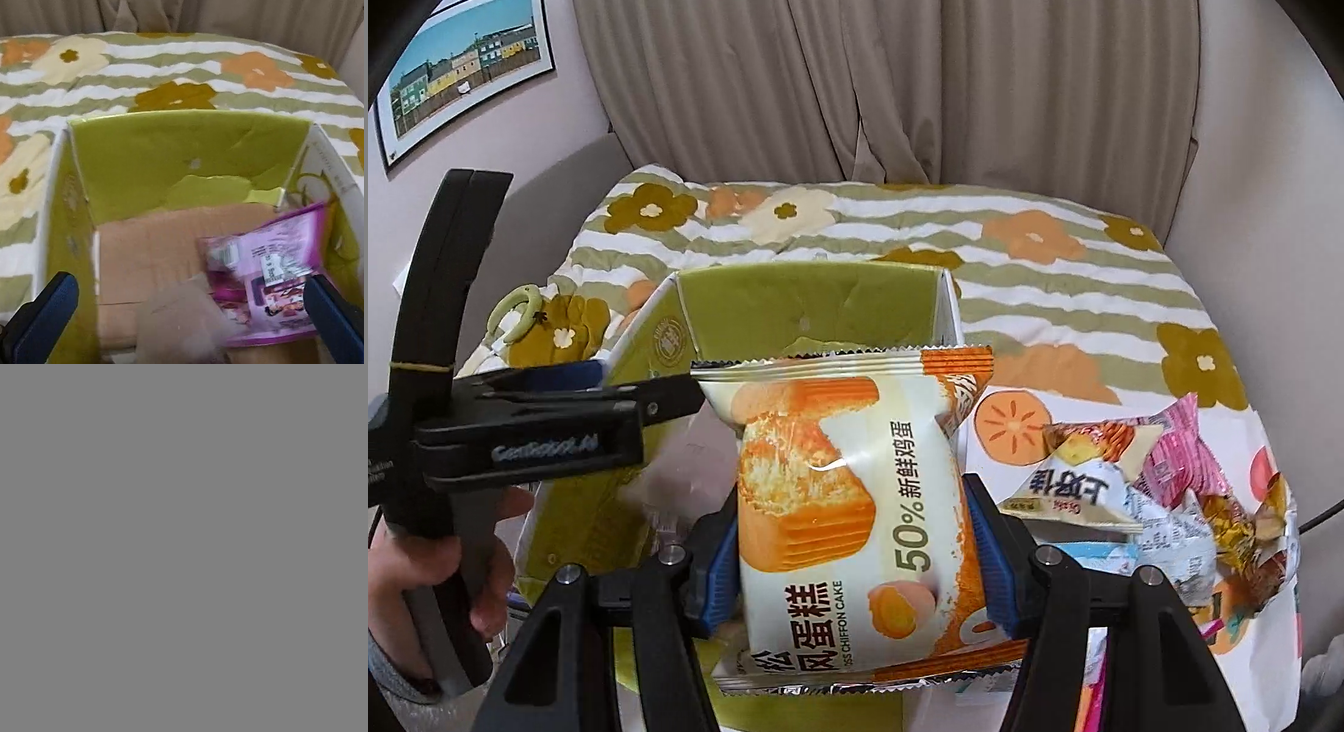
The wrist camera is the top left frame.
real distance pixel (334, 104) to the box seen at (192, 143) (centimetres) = 88.4
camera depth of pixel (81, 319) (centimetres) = 17.6
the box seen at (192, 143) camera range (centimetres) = 26.1
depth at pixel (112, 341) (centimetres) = 21.0
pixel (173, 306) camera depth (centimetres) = 19.3
